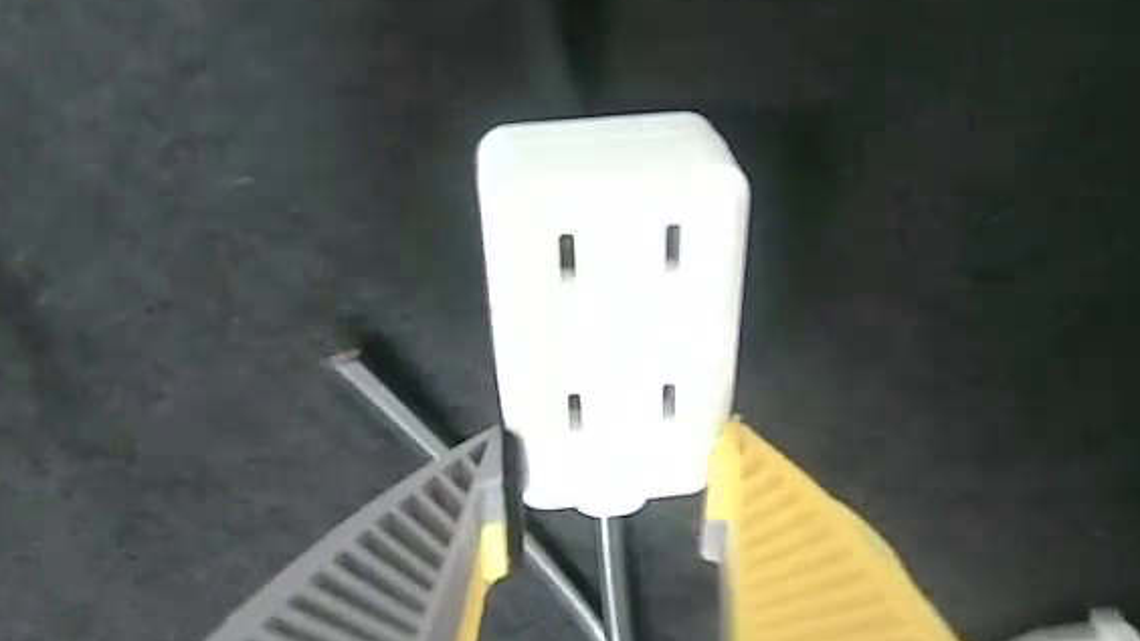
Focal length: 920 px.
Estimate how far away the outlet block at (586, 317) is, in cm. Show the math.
Actual size ≈ 2.8 cm
Edges: (492, 326), (740, 305)
Apparent size = sqrt((740 - 492)^2 + (326 - 305)^2) = 249 px
Distance = focal length * actual size / apparent size = 920 * 2.8 / 249 = 10.3 cm
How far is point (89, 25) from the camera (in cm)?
11.4
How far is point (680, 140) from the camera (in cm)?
9.7
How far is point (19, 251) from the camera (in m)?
0.127
